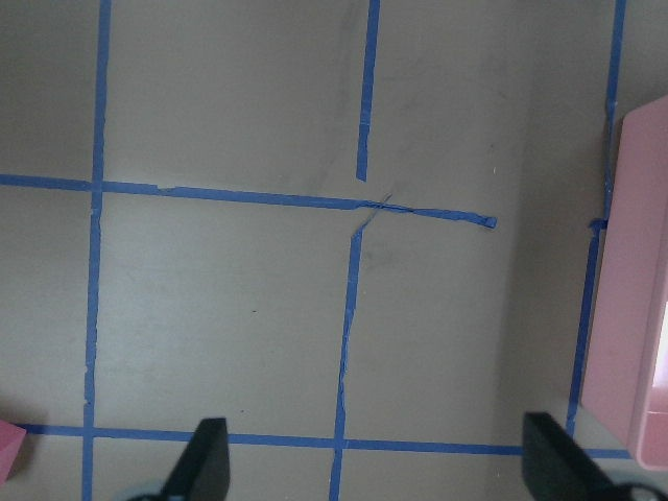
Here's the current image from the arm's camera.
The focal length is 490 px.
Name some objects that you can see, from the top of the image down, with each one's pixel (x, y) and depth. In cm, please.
- pink box: [625, 386], 41.8 cm
- pink box: [12, 436], 44.7 cm

